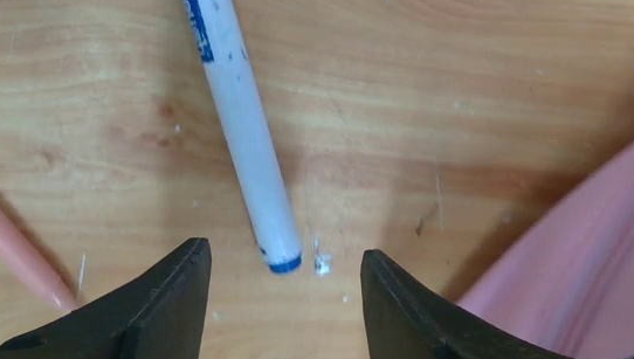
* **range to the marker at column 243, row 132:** 170 mm.
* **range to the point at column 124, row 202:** 179 mm.
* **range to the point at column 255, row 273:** 199 mm.
